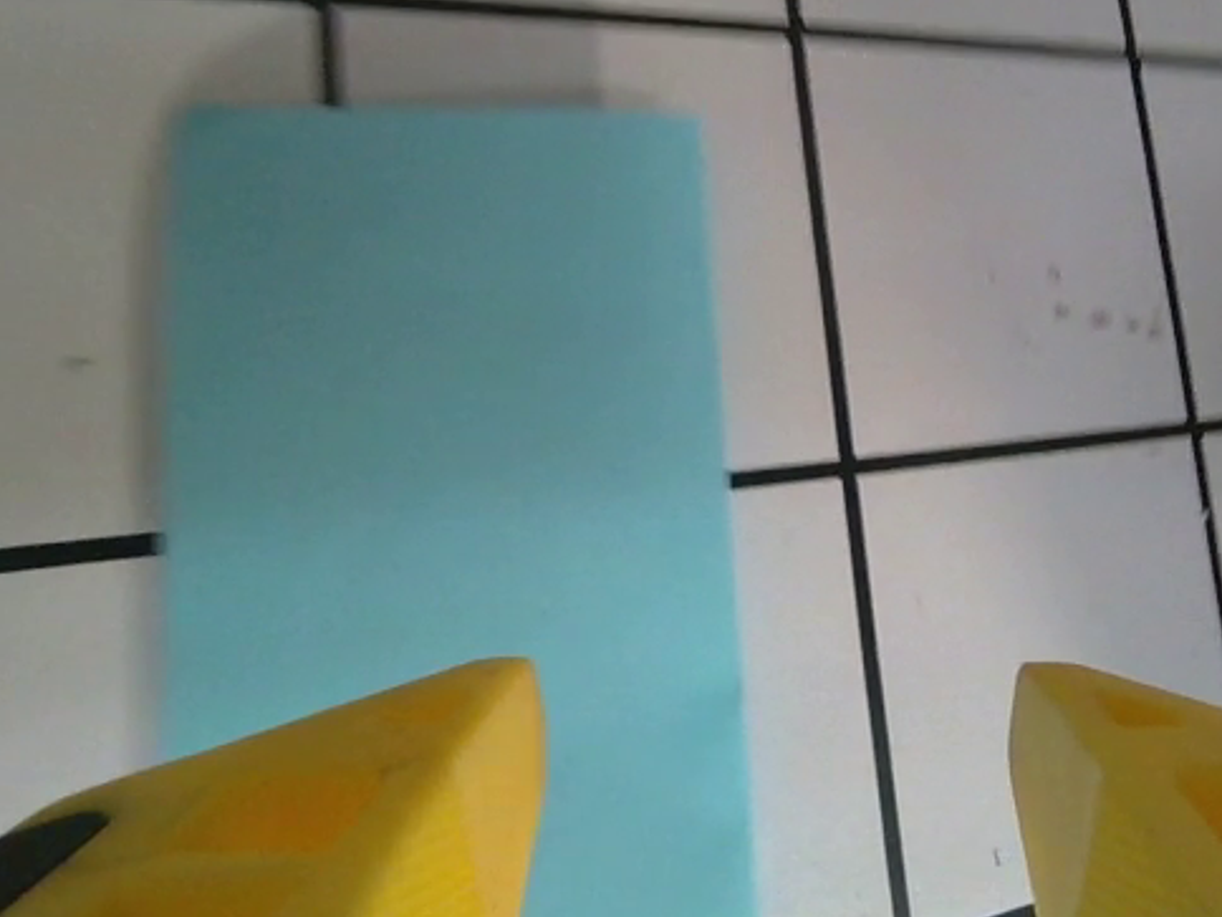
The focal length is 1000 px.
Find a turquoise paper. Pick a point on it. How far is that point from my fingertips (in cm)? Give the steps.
Where the fingertips would meet: at (773, 710), depth ≈ 9.4 cm
Turquoise paper: at (445, 423), depth ≈ 18.7 cm
Ahead = object depth - fingertip depth = 18.7 - 9.4 = 9.3 cm
Right of the fingertips ≈ -6.0 cm
Down from the fingertips ≈ -2.0 cm
Distance = √(ahead² + right² + down²) = √(9.3² + (-6.0)² + (-2.0)²) = 11.2 cm
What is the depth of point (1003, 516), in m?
0.229
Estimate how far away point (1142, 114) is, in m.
0.265
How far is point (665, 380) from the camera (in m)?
0.204
